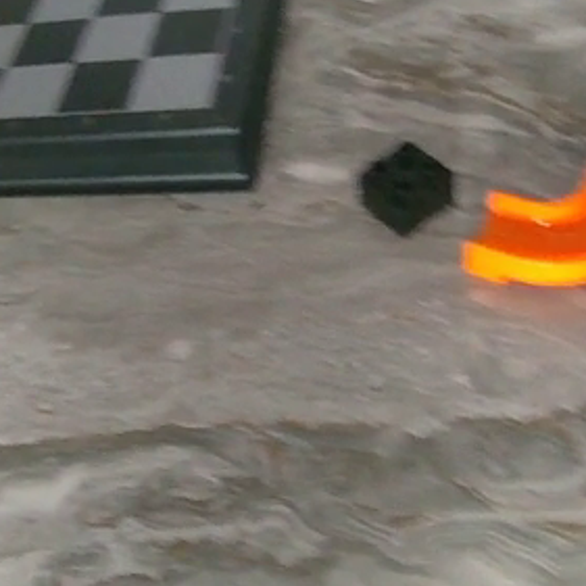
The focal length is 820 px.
- To switch this shot from landscape to portrait, suppose you rotate it a quarter turn to the left, counterclockwise. Would the small black cube near [405, 188] then sit below or above the orange disc near [566, 236]?
- below
- Held up as a printed transparency and seen from its reverse side, which side of the small black cube near [405, 188] would the orange disc near [566, 236] be on, left or right?
- left
